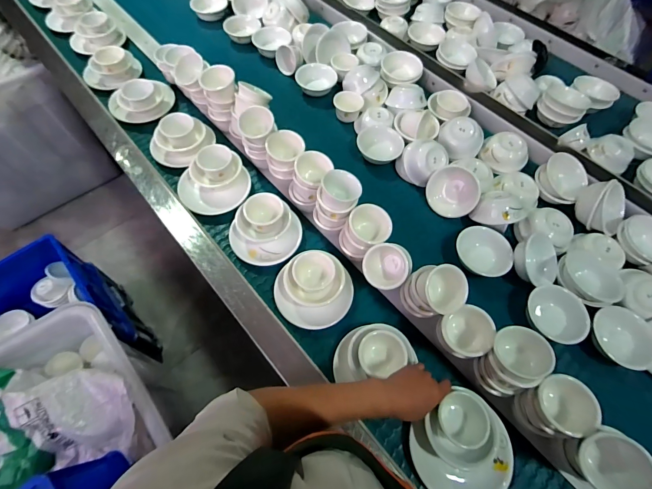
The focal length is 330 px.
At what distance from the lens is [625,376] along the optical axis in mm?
586

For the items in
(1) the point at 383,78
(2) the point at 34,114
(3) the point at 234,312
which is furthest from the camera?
(2) the point at 34,114

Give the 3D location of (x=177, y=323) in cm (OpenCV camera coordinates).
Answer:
(-64.1, 34.0, 140.2)

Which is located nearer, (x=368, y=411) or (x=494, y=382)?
(x=368, y=411)

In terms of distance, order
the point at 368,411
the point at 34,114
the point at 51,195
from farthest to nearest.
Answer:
the point at 51,195 → the point at 34,114 → the point at 368,411

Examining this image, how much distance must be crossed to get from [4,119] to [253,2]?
3.476 feet

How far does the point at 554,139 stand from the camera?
80.3 cm

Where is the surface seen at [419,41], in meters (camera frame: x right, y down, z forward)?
(0.289, -0.624, 1.003)

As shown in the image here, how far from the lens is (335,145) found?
0.854m

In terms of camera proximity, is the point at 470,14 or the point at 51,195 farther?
the point at 51,195

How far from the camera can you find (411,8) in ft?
3.507

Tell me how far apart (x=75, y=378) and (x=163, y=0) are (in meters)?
1.175

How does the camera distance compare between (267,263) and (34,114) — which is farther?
(34,114)

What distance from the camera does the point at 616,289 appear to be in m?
0.627

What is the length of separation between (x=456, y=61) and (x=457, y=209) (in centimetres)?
50.6

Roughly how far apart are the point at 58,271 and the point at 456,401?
1.298 meters

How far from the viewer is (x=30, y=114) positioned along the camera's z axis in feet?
4.218

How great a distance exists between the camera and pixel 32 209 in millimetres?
1534

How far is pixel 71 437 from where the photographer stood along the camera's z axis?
72.4 cm

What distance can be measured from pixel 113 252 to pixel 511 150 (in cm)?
163.5

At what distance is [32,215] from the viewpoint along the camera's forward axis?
1546 millimetres

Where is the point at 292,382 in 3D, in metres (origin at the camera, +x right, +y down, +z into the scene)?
(-0.054, 0.224, 0.528)

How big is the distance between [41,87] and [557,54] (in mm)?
1843
